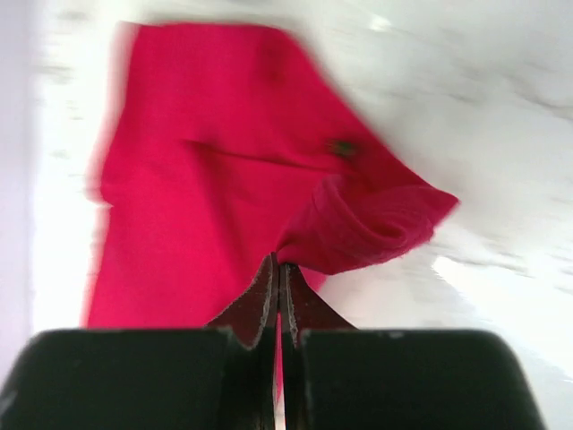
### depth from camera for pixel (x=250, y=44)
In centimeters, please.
Roughly 23.1 cm.

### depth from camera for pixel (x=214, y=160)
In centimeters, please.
Roughly 27.2 cm.

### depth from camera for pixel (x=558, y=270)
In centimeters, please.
Roughly 15.7 cm.

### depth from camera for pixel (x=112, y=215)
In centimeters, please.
Roughly 39.2 cm.

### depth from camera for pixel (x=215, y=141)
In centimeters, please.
Roughly 26.7 cm.

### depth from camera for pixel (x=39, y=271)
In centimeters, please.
Roughly 63.7 cm.

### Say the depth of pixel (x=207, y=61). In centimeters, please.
Roughly 25.9 cm.

